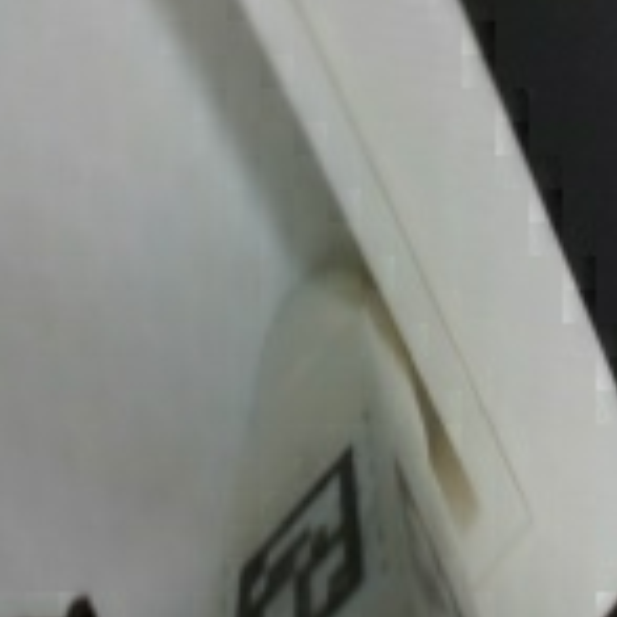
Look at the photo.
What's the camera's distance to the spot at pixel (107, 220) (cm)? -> 14.2cm
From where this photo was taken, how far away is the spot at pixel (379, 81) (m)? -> 0.111m
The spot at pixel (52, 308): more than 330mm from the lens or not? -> No
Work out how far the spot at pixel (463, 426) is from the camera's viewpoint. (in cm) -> 12.2cm
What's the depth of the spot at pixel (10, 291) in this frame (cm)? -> 14.4cm
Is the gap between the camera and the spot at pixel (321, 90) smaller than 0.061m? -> No
